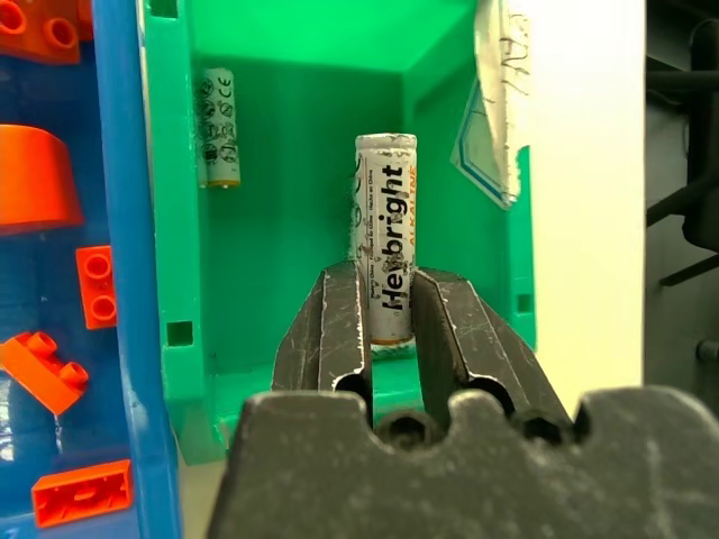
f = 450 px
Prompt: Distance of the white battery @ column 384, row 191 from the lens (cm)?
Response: 9.9 cm

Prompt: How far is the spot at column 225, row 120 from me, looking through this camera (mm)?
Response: 186 mm

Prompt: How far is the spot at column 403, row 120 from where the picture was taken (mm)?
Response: 233 mm

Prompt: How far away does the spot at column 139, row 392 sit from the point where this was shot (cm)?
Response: 13.0 cm

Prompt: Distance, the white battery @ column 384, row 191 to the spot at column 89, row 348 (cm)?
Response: 14.7 cm

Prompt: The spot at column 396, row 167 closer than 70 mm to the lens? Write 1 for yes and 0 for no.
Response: 0

